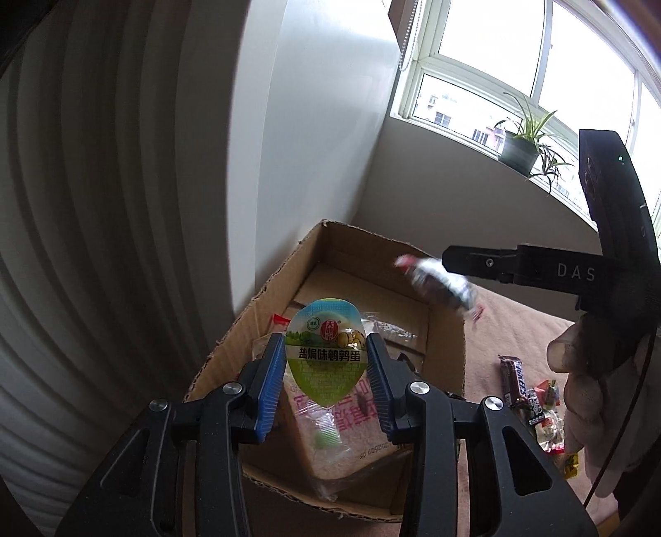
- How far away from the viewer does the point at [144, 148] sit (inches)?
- Around 4.7 in
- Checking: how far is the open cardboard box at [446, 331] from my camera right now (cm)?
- Around 22.6 cm
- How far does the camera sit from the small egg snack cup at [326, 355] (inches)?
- Around 4.3 in
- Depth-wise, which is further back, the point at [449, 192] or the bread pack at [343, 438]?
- The point at [449, 192]
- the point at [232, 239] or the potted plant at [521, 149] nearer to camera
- The point at [232, 239]
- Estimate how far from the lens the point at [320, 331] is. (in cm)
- Around 11.2 cm
